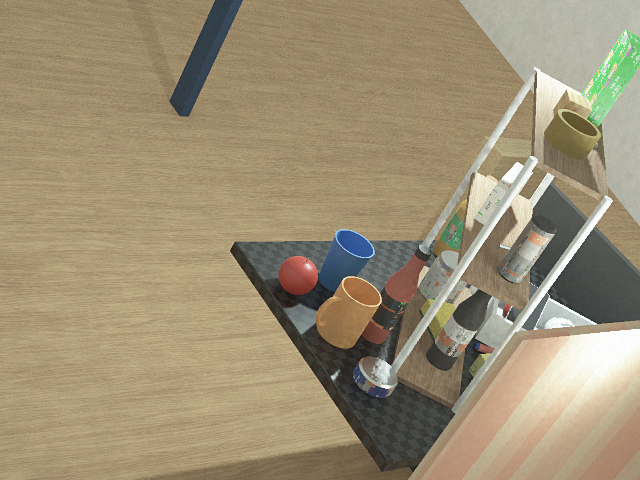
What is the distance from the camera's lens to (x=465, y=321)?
2.29 m

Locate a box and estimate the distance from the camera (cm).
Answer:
(613, 76), 222.6 cm

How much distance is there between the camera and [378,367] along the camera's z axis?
2.23 metres

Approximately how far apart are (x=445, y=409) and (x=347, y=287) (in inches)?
12.19

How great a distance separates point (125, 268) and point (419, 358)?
1.33 metres

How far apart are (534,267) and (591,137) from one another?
90.4 cm

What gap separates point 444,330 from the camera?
7.658 ft

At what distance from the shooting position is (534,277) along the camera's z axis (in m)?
2.90

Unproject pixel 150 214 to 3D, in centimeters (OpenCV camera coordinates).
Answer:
(-54.5, -8.2, 370.0)

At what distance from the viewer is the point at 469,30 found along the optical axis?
6.64 meters

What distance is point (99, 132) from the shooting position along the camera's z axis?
155.56 inches

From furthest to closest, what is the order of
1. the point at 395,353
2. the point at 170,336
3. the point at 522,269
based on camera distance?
the point at 170,336, the point at 395,353, the point at 522,269

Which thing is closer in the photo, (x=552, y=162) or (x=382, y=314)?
(x=552, y=162)

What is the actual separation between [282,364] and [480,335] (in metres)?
0.99

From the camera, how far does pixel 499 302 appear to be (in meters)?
2.70

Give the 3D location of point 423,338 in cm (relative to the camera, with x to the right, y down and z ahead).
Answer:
(21.8, 20.7, 242.4)

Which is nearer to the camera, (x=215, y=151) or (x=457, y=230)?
(x=457, y=230)

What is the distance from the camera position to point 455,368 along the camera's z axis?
7.838 ft
